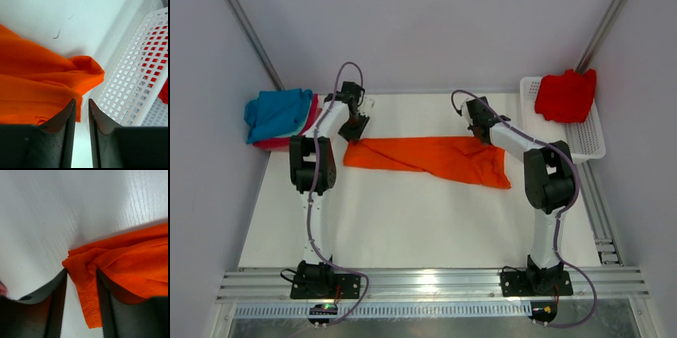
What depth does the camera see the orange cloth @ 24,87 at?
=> 13.8 cm
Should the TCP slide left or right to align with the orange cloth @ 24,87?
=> left
